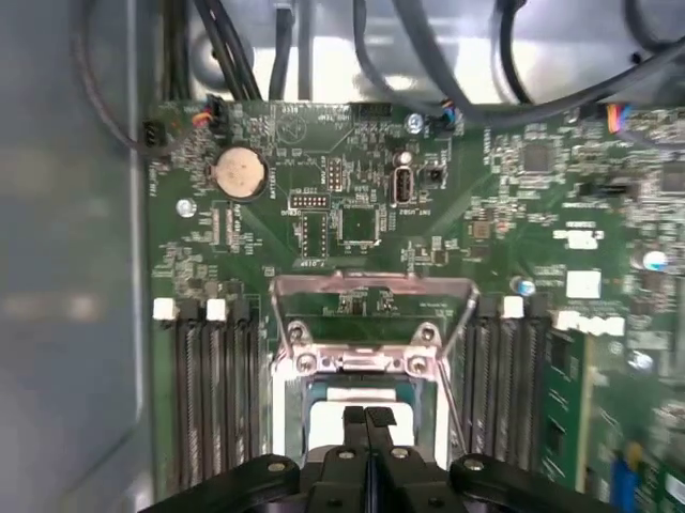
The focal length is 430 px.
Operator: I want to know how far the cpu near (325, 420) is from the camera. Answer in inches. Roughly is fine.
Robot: Somewhere near 7 inches.
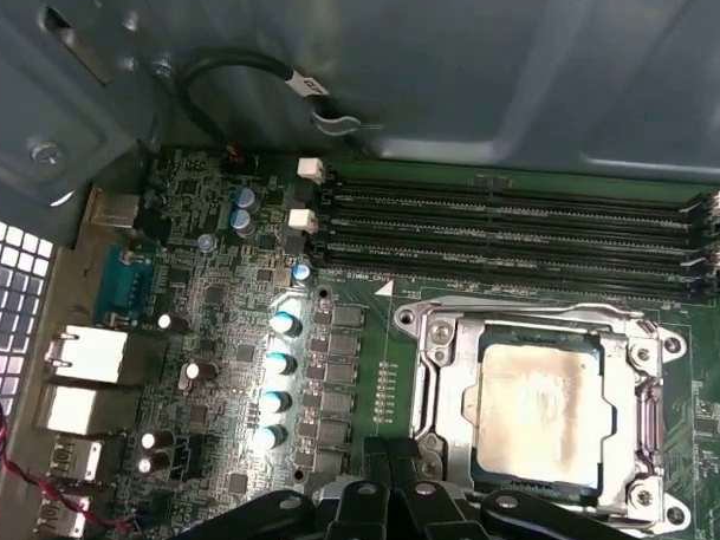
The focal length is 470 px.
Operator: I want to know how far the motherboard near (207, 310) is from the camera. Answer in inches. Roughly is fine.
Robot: Somewhere near 7 inches.
